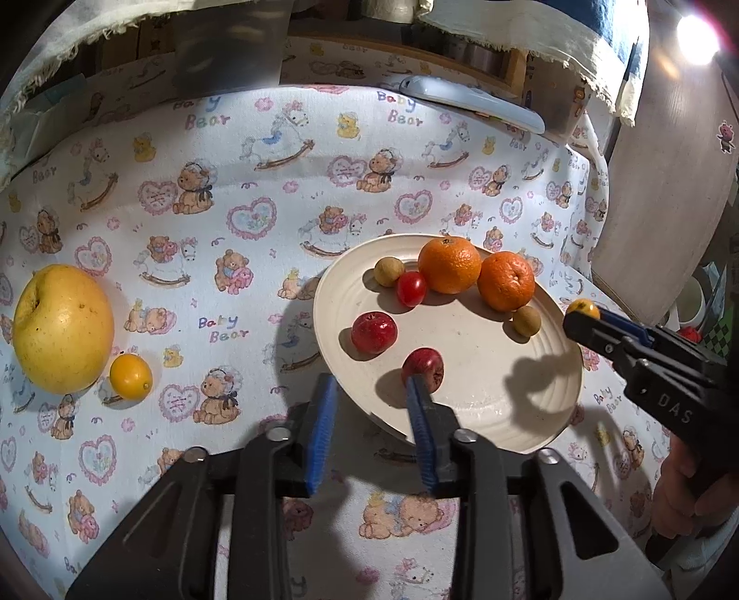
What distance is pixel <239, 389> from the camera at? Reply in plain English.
Along the camera's viewing axis, pixel <239, 389> is 147 millimetres out.
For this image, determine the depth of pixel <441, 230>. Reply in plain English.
Looking through the camera, pixel <441, 230> is about 259 millimetres away.
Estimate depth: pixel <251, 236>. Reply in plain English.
Pixel <251, 236> is at a depth of 189 millimetres.
